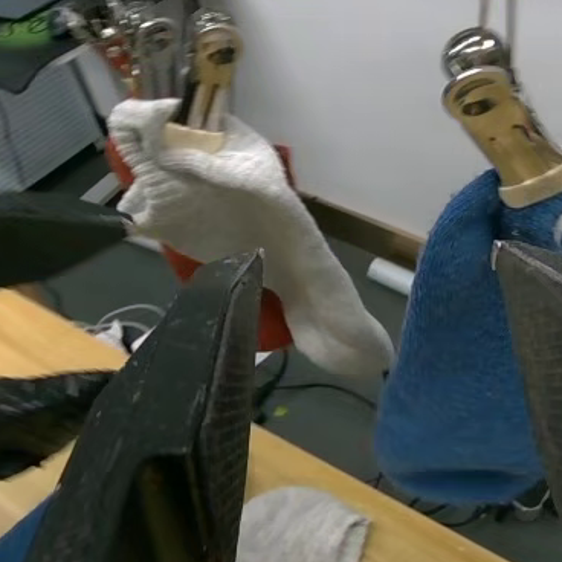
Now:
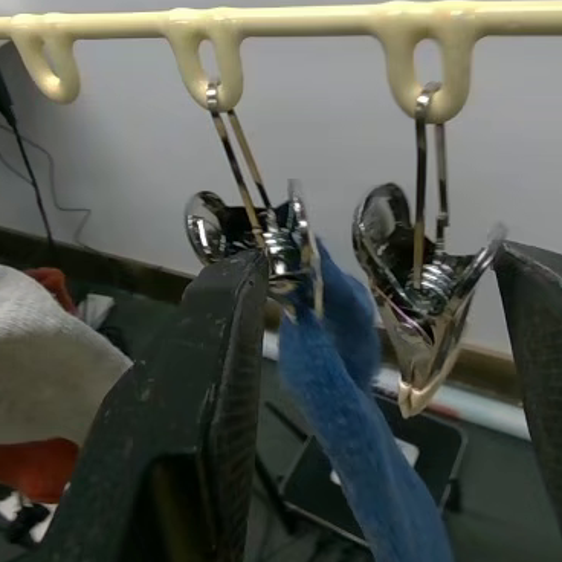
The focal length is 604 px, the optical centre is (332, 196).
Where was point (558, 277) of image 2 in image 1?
on the gripper
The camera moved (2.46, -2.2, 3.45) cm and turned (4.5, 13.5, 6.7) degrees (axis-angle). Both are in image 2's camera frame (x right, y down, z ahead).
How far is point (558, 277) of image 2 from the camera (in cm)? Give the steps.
Same point in image 1: it moves with the camera, so can't triangulate
Depth ≈ 8.2 cm
